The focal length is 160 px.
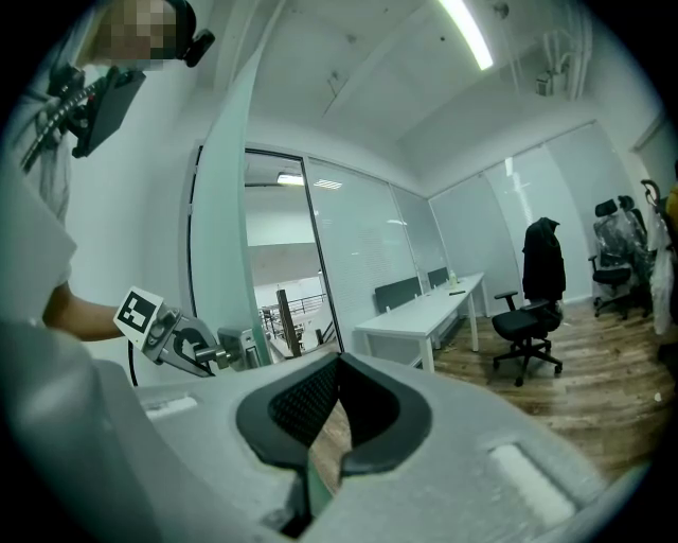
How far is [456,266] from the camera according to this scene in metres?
2.468

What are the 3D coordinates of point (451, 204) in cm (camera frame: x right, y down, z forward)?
(193.3, -117.5, 237.8)

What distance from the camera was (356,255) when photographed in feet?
4.582

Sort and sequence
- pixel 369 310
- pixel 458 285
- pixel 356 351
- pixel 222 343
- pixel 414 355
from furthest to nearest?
pixel 458 285 > pixel 414 355 > pixel 369 310 > pixel 356 351 > pixel 222 343

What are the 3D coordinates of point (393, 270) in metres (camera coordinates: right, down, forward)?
(0.541, 0.004, 1.641)

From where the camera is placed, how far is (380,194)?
6.004ft

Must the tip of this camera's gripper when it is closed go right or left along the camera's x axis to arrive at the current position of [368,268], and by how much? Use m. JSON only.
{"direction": "right", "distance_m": 0.242}

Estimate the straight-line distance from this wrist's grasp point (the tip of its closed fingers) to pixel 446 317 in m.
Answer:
1.094

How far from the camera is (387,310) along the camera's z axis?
1.404 meters

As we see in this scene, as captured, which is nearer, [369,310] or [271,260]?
[369,310]

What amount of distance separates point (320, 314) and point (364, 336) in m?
3.130

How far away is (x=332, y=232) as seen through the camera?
4.261ft

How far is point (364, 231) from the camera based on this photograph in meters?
1.520

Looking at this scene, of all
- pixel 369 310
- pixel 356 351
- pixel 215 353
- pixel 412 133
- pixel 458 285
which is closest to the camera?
pixel 215 353

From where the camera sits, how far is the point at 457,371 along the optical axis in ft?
3.959

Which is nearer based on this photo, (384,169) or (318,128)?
(318,128)

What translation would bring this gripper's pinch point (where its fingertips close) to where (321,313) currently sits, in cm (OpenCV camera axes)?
(-55.2, 109.0, 404.3)

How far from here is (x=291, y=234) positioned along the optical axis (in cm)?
295.8

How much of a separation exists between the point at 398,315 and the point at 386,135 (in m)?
3.228

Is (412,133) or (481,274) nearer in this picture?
(481,274)

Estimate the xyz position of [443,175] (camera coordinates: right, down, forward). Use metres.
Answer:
(1.807, -1.705, 2.329)

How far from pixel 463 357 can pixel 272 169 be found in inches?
156.95

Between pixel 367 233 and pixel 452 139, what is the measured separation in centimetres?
262.0

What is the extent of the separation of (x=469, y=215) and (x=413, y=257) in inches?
56.59

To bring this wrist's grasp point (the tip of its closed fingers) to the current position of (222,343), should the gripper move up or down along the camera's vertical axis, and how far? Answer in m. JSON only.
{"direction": "down", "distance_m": 0.075}

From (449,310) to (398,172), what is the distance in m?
2.303

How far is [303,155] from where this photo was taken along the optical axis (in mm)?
1277
